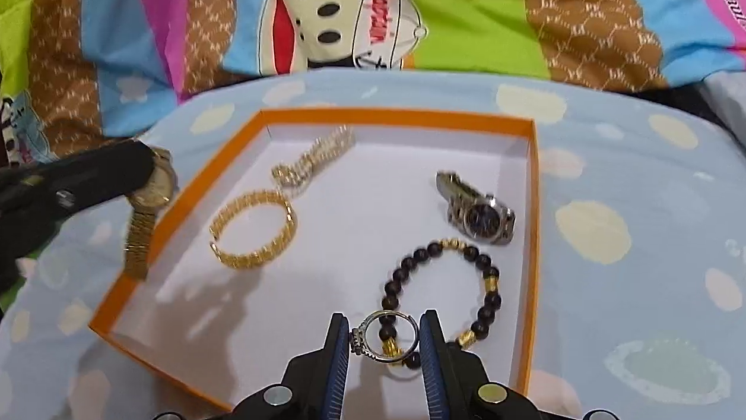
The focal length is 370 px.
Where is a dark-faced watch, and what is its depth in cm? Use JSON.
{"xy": [483, 217], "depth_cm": 18.6}
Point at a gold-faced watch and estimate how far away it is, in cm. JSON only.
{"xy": [156, 193], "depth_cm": 11.8}
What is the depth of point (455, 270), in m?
0.18
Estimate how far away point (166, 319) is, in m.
0.18
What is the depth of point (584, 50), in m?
0.32
